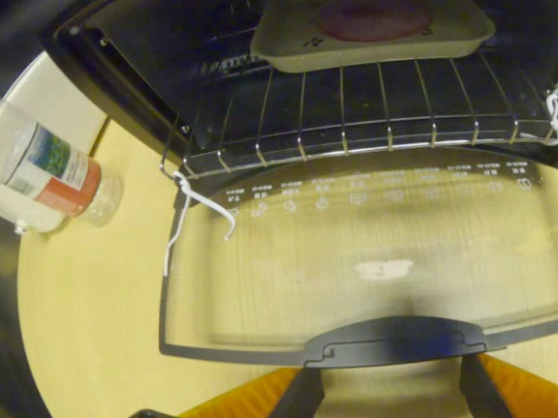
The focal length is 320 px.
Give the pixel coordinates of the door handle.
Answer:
[394,343]

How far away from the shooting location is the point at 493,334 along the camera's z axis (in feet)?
0.421

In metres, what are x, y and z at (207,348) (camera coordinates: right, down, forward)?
(-0.056, 0.105, 0.191)

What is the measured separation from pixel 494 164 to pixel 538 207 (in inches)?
1.84

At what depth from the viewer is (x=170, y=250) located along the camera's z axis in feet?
0.778

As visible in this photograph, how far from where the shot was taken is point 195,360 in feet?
0.662

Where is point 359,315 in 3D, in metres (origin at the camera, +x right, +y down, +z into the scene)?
(0.044, 0.071, 0.166)

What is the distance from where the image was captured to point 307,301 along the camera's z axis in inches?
7.16

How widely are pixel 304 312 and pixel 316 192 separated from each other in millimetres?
90

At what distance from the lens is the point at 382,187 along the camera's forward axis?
0.195 meters

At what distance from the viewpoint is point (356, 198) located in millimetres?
198

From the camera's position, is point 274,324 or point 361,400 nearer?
point 361,400

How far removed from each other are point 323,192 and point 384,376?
5.53 inches

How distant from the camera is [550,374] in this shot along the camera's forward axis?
0.107 m

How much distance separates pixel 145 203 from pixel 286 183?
0.145m

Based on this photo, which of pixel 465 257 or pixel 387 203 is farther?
pixel 387 203

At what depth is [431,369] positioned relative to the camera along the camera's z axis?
13.9cm

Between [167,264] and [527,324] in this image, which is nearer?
[527,324]
